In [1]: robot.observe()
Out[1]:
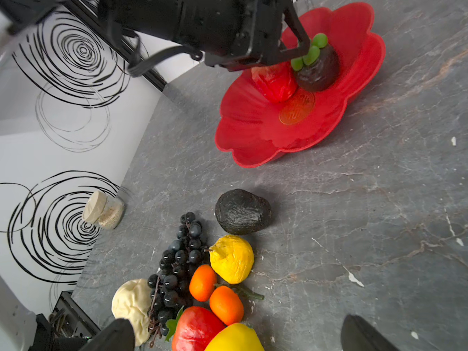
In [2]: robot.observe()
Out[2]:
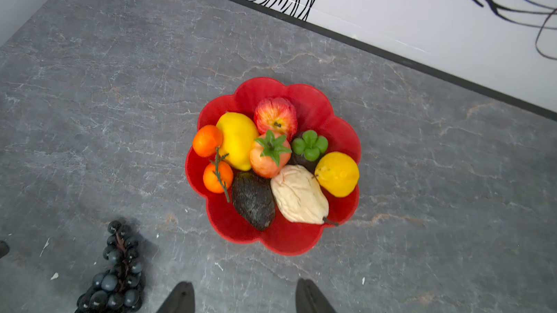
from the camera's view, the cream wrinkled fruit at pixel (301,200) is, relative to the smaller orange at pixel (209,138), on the right.
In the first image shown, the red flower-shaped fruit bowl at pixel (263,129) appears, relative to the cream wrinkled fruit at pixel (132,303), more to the right.
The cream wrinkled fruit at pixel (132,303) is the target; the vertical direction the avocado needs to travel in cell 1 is down.
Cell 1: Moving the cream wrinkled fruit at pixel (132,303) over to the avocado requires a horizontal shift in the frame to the right.
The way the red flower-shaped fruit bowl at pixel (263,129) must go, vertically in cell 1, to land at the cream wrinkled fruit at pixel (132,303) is down.
